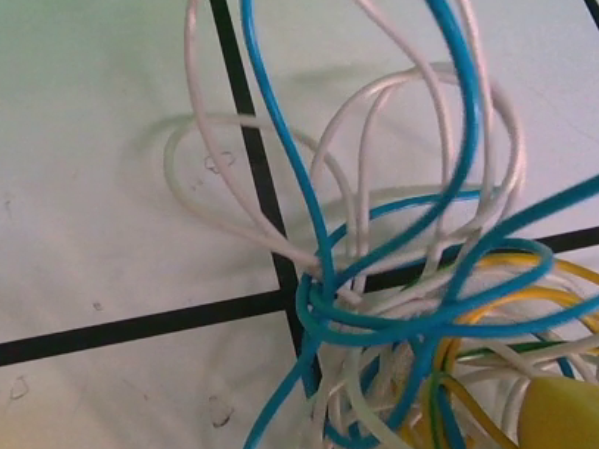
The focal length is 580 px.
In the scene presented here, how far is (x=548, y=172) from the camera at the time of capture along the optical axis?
0.139 m

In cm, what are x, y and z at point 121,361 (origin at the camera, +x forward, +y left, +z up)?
(10.3, 3.2, -2.5)

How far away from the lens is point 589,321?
0.120 m

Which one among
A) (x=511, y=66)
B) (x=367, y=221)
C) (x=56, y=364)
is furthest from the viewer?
(x=511, y=66)

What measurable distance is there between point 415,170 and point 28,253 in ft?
0.269

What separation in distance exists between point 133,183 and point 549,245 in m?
0.090

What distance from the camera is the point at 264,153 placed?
4.80 inches

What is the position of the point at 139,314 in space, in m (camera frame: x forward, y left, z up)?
(0.106, 0.030, -0.017)

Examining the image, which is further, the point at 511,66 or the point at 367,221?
the point at 511,66

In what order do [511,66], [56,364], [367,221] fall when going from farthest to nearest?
[511,66], [367,221], [56,364]

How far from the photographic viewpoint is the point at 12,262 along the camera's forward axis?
0.102 m

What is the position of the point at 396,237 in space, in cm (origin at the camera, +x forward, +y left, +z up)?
(12.0, -1.9, -0.3)

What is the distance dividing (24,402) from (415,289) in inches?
2.97

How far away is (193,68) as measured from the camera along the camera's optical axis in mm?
124

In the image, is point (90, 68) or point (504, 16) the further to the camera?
point (504, 16)

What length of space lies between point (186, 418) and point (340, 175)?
5.8cm

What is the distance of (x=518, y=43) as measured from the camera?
0.490ft

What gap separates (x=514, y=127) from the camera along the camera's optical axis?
14.1 cm

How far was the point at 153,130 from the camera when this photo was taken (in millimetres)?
117

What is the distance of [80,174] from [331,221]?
0.169 ft

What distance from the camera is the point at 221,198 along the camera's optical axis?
11.7 cm

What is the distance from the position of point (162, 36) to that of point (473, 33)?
0.245ft

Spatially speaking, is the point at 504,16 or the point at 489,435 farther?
the point at 504,16
